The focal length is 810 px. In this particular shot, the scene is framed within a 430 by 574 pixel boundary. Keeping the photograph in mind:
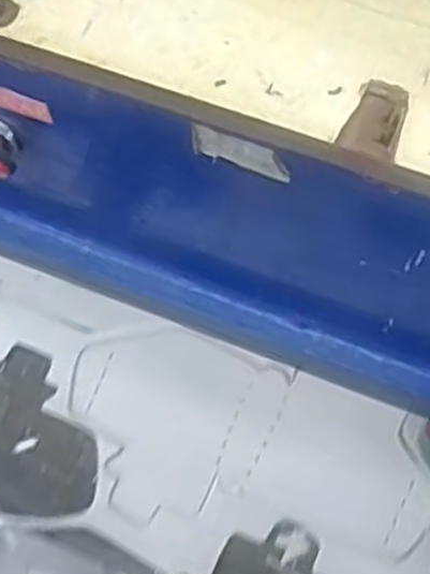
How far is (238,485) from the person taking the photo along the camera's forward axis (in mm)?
624

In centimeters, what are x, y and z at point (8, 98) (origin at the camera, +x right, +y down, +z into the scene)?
(-11.6, -10.6, 45.7)

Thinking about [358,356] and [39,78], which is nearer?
[39,78]

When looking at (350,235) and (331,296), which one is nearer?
(350,235)

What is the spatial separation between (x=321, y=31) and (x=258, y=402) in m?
0.316

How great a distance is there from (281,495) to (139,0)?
37.1 cm

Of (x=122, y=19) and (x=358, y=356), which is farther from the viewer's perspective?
(x=358, y=356)

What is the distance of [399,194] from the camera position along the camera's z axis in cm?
38.3

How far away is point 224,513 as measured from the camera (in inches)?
24.19

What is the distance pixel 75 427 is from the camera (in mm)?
648

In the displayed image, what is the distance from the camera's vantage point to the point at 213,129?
0.404 metres

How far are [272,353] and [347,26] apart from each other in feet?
0.789

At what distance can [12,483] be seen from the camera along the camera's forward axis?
63.4 centimetres

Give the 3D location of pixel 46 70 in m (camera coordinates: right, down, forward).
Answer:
(-0.091, -0.117, 0.440)

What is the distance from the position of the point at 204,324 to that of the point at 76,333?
13.2cm

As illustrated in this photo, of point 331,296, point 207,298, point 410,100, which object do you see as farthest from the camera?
point 207,298

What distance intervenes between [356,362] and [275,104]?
0.209m

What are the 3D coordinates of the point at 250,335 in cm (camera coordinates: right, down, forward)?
(2.5, 3.4, 58.2)

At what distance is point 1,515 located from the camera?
23.09 inches

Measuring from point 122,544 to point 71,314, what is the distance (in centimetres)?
19.0

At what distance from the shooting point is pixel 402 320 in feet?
1.660

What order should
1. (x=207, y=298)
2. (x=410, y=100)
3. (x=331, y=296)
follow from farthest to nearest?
(x=207, y=298) → (x=331, y=296) → (x=410, y=100)

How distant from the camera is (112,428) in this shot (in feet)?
2.109
